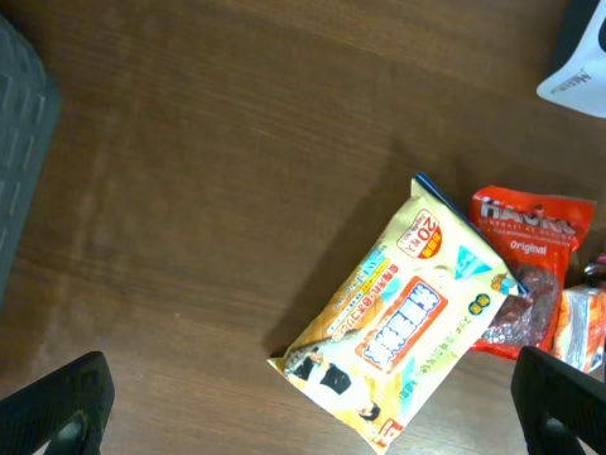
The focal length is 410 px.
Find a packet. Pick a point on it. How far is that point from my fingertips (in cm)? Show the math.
Where the fingertips would meet: at (311, 373), depth: about 9.5 cm
Packet: at (374, 354), depth: about 34.5 cm
Forward = object depth - fingertip depth = 34.5 - 9.5 = 25.0 cm
Right of the fingertips: about 5.1 cm
Down from the fingertips: about 7.2 cm
Straight-line distance = sqrt(forward^2 + right^2 + down^2) = sqrt(25.0^2 + 5.1^2 + 7.2^2) = 26.5 cm
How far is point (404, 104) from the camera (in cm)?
38.0
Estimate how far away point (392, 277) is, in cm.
34.2
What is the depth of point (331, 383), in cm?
34.7
